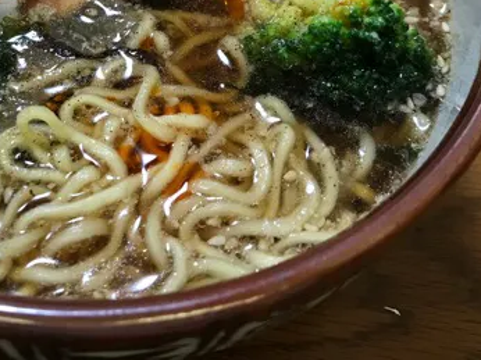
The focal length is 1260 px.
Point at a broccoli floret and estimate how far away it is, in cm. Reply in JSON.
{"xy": [337, 53], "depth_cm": 27.8}
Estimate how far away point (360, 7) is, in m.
0.281
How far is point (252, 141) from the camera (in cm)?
27.7
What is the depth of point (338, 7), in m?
0.284
